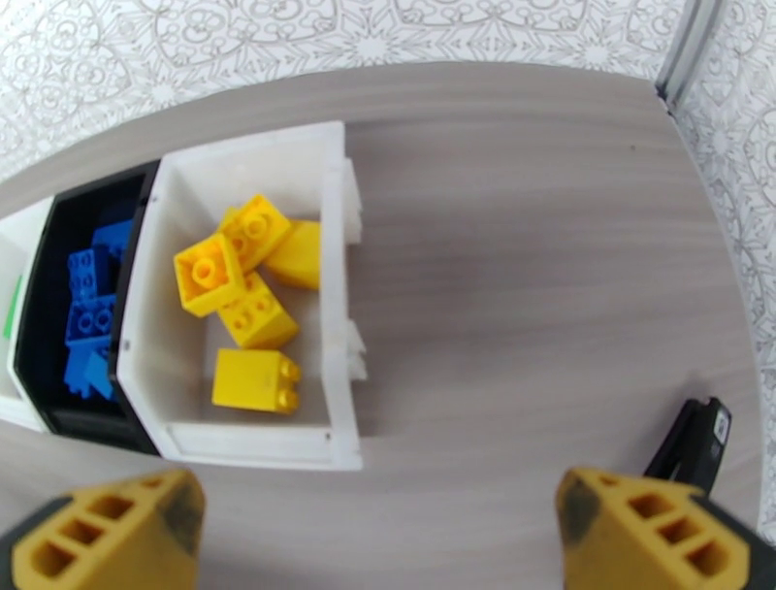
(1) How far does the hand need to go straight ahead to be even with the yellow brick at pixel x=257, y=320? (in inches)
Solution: About 5.0 in, forward only.
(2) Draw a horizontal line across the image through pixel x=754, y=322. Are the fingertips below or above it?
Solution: In the image, the fingertips are below pixel x=754, y=322.
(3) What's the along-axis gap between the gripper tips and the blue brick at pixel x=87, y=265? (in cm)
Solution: About 16.4 cm, forward only.
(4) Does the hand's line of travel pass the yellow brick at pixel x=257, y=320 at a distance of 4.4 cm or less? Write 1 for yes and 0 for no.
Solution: 0
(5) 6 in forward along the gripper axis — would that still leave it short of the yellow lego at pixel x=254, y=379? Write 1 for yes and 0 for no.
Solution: 0
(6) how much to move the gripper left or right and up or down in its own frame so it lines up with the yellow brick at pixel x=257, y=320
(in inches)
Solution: It's 2.8 in left and 0.9 in down.
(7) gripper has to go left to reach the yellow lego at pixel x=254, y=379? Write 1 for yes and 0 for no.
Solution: 1
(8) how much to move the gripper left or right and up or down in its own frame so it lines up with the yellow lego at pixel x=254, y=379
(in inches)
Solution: It's 2.9 in left and 2.0 in down.
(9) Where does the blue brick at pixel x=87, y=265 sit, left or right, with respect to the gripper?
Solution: Easy: left.
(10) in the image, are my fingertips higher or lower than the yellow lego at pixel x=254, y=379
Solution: In the image, the fingertips appear lower than the yellow lego at pixel x=254, y=379.
